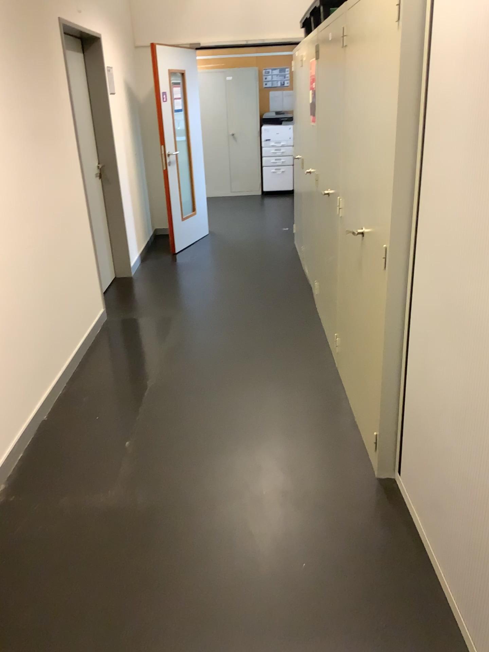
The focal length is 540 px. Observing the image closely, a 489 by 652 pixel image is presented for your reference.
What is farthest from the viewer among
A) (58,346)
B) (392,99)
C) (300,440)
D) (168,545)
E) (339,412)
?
(58,346)

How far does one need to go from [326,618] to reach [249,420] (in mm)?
1165

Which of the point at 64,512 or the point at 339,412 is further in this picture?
the point at 339,412

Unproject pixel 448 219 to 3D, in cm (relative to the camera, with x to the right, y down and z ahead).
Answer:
(58, -28, 154)

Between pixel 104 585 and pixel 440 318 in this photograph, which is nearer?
pixel 440 318

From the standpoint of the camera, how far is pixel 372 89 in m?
2.05

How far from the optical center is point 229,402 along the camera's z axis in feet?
9.58

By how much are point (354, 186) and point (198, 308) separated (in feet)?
6.70

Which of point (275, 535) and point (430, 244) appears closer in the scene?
point (430, 244)

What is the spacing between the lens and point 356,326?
8.33ft

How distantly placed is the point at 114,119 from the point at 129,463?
3576mm

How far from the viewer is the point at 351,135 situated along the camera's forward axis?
249cm

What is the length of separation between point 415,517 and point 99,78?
422 cm

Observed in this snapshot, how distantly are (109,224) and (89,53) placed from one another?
136 cm

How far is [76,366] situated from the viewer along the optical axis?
337 cm

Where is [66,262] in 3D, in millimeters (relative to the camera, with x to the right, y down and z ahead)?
(-1065, -340, 3256)

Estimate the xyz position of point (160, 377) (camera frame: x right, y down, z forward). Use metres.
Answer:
(-0.49, 0.35, 3.22)

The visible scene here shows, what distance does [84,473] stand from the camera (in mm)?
2406

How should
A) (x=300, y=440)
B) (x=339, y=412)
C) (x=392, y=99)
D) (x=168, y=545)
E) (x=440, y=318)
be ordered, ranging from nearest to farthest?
(x=440, y=318) → (x=392, y=99) → (x=168, y=545) → (x=300, y=440) → (x=339, y=412)

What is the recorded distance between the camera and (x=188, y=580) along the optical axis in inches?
72.5

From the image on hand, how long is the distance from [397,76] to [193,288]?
3197 millimetres

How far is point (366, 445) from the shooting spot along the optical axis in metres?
2.46

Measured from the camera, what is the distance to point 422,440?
6.07 ft
